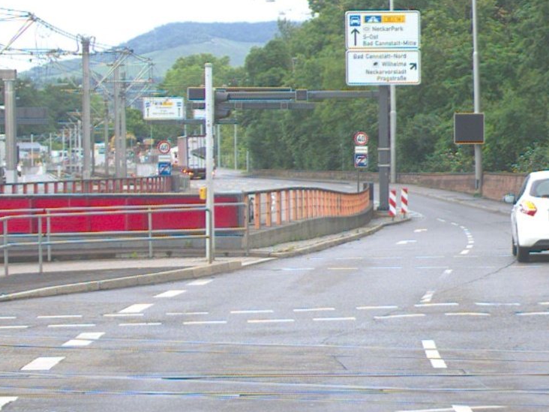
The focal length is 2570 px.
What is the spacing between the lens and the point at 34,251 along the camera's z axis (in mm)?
40399

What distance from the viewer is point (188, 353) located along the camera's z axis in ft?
74.1

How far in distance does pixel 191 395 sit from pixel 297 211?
33426mm

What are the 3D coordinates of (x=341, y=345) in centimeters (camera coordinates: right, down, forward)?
(61, 127, 2356)

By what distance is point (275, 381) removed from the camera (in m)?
20.0

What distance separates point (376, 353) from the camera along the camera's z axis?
22.6 m

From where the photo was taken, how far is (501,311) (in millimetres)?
27582

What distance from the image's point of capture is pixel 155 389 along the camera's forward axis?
19849mm

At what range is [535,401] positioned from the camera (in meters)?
18.4

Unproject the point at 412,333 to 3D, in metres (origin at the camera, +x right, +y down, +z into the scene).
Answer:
(1.34, 1.24, 25.15)

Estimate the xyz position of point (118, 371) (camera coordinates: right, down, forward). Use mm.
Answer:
(-1266, 1341, 21052)

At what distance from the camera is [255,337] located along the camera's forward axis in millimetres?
24715

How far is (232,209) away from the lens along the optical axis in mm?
42394

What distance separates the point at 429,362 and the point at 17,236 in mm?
25151

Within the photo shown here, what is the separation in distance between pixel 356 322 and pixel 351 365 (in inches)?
189
